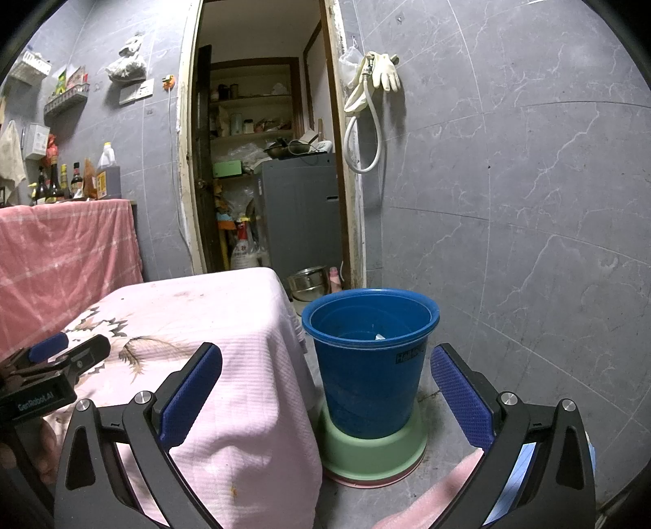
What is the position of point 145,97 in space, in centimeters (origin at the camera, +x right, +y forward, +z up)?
(-75.8, 65.9, 73.9)

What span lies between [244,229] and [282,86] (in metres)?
1.44

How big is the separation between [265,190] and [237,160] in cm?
88.3

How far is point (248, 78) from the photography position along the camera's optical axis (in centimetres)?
179.8

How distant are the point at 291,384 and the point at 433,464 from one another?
1.652 ft

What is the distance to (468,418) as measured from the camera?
68mm

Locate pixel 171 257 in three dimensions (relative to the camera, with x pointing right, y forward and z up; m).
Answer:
(-0.630, 0.901, 0.056)

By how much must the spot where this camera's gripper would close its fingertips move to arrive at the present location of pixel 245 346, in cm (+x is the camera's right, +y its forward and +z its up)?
(-9.3, 14.9, -5.3)

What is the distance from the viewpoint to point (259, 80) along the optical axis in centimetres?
183.4

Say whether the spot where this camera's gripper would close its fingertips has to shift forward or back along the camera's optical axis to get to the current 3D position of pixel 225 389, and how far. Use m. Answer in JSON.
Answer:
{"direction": "forward", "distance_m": 0.115}

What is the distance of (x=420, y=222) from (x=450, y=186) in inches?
8.15

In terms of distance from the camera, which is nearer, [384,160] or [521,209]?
[521,209]

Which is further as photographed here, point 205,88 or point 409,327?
point 205,88

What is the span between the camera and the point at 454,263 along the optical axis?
28.31 inches

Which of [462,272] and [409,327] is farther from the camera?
[462,272]

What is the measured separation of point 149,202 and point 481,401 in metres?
1.11

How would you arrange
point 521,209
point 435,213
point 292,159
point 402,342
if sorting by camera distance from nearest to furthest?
point 402,342 < point 521,209 < point 435,213 < point 292,159

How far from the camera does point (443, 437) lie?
1.751 feet

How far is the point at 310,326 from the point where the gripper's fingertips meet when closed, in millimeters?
310

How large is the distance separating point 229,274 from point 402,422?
0.52 meters

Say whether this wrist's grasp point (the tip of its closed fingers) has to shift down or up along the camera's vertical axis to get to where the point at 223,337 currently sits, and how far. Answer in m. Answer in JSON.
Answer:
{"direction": "down", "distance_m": 0.044}

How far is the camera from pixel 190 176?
860 millimetres

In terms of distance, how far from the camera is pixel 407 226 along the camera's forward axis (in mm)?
939

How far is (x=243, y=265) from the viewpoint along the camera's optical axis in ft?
6.20

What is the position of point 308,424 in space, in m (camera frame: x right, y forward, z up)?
(-0.022, 0.333, -0.235)

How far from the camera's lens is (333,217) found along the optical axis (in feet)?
4.85

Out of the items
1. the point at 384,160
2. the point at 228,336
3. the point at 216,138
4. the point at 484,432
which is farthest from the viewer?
the point at 216,138
